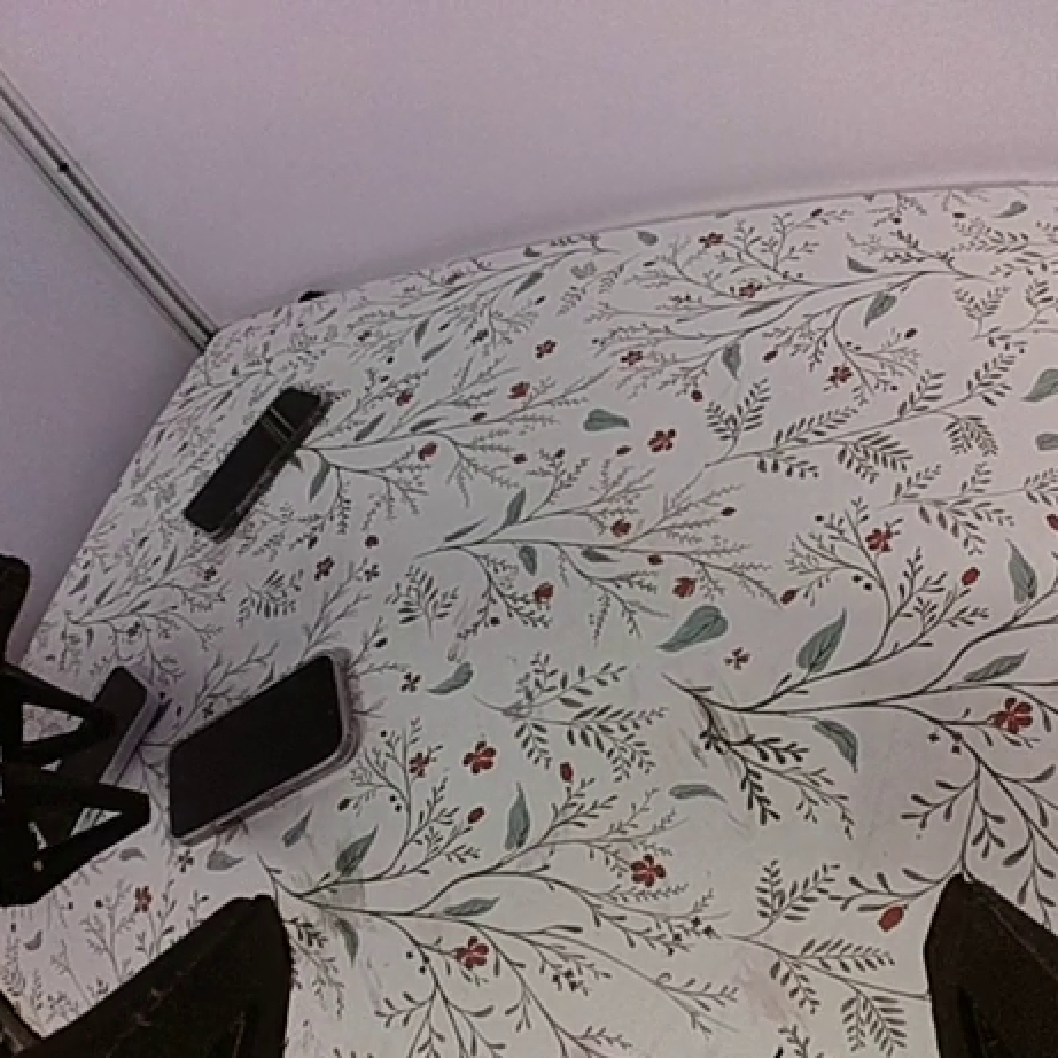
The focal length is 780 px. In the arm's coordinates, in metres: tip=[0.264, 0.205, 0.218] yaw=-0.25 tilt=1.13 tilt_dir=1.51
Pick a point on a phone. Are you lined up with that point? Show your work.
Phone: at (294, 733)
Going straight down, the gripper lands at: (823, 1006)
Gap right in the image ≈ -0.264 m
Gap up in the image ≈ 0.156 m
Image right, in the arm's axes = (cos(yaw), sin(yaw)) = (cos(-0.25), sin(-0.25)) = (0.969, -0.247)
Image up, in the arm's axes = (-sin(yaw), cos(yaw)) = (0.247, 0.969)
Move = gap right × image right + gap up × image up = -0.264 × (0.969, -0.247) + 0.156 × (0.247, 0.969) = (-0.217, 0.216) m
Target = tip + move = (0.264, 0.205) + (-0.217, 0.216) = (0.047, 0.421) m
Distance to move = √((-0.217)² + 0.216²) = 0.306 m
Lined up (within 0.02 m)? 0.306 ≥ 0.02, so no
